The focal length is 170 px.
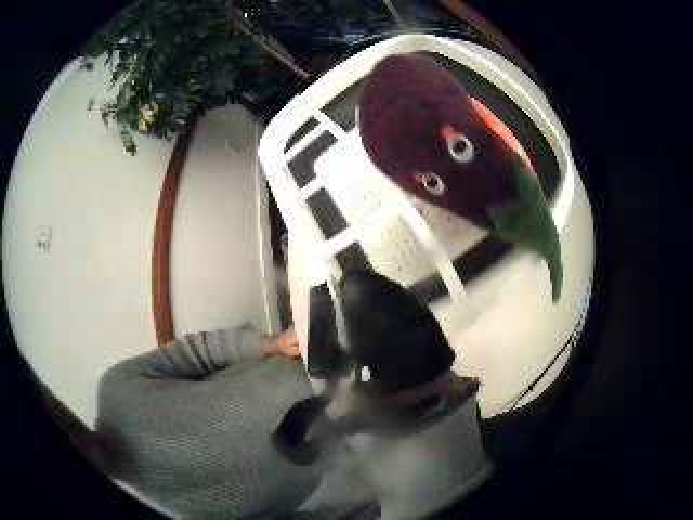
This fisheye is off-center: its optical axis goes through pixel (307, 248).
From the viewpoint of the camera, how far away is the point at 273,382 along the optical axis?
0.32 metres

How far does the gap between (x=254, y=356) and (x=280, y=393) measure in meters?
0.15

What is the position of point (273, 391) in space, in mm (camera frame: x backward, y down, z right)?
(-292, 313, -74)

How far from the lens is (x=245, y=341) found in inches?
16.52

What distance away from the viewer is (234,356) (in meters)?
0.40

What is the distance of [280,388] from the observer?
11.76 inches

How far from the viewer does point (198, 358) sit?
0.36 meters

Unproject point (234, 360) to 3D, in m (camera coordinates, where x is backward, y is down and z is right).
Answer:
(-0.395, 0.318, -0.205)

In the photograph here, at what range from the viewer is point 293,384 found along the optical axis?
31.3 centimetres

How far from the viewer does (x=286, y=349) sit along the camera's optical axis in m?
0.38

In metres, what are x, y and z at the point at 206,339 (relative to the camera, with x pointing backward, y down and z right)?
(-0.412, 0.269, -0.299)

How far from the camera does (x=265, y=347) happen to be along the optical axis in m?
0.41

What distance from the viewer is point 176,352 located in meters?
0.34
